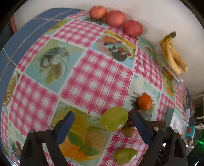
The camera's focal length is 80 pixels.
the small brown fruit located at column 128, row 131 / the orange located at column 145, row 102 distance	3 in
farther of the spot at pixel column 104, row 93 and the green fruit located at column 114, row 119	The spot at pixel column 104, row 93
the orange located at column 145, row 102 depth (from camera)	6 in
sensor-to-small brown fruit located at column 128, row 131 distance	5 in
